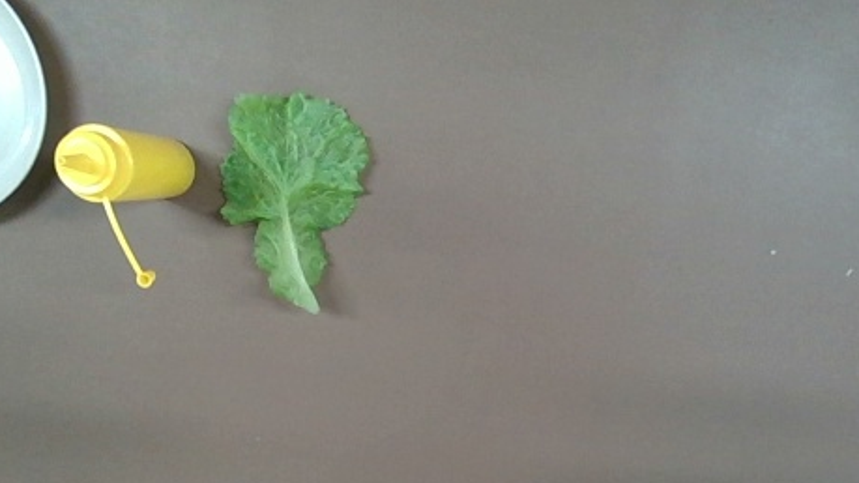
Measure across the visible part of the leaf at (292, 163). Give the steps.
Real size ≈ 14.3 cm
Edge pixels: (268, 275), (308, 96)
Size in pixels = sqrt((308 - 268)^2 + (275 - 96)^2) = 183 px
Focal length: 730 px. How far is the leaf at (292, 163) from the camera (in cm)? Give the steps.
Depth = focal length * real size / size in pixels = 730 * 14.3 / 183 = 57.0 cm
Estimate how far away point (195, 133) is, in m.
0.582
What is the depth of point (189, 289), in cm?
61.1
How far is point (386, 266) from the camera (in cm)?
60.0
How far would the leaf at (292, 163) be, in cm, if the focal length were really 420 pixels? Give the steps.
Depth = focal length * real size / size in pixels = 420 * 14.3 / 183 = 32.8 cm
